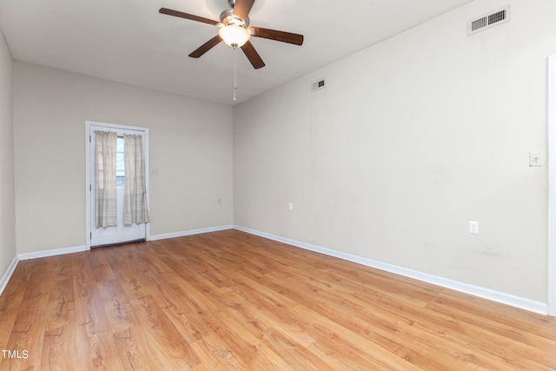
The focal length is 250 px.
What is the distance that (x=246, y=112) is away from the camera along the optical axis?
18.1 feet

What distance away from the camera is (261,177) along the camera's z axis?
16.8 ft

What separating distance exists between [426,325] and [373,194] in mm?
1640

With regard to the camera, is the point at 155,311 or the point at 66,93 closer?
the point at 155,311

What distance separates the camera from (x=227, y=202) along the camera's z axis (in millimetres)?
5879

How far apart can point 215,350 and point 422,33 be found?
3.65 meters

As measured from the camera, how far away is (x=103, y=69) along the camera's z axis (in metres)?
3.92

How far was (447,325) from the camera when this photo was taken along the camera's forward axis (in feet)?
6.51

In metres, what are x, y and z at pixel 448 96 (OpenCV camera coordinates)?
(1.79, -0.94, 2.62)

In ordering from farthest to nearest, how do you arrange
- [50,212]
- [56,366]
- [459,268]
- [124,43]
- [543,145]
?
[50,212] > [124,43] > [459,268] > [543,145] > [56,366]

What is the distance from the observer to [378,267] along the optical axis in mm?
3229

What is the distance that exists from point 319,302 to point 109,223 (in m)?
3.91

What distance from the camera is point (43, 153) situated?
150 inches

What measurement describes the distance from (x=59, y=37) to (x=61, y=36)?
0.20ft

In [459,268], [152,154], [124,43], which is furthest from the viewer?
[152,154]

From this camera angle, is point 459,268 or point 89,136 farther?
point 89,136

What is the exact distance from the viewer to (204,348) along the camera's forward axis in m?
1.72

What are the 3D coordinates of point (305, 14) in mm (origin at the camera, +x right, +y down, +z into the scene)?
(287, -1798, 2633)

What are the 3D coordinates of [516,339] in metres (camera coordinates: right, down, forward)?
(1.72, 1.11, 1.81)

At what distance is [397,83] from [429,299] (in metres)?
2.40

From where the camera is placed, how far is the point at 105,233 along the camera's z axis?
14.4 ft

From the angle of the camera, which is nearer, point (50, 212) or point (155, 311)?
point (155, 311)

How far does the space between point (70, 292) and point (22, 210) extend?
6.66ft
